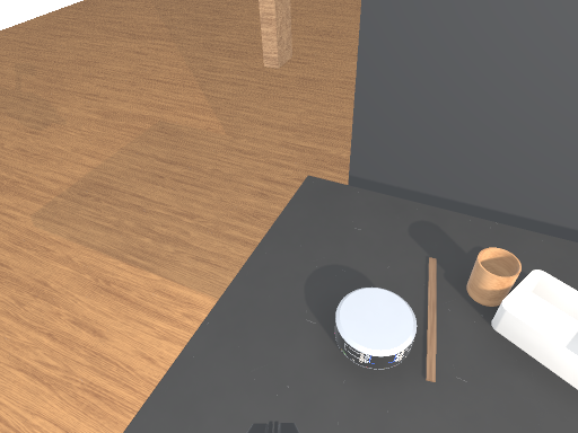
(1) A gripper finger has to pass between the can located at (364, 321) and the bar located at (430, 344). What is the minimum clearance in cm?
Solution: 1.5 centimeters
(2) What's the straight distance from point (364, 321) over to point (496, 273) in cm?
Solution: 18.8 centimeters
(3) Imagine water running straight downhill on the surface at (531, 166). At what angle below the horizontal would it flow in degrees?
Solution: 90°
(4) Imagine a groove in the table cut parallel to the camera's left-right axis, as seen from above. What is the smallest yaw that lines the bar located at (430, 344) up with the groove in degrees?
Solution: 75°
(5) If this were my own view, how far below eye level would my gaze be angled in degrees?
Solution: 43°
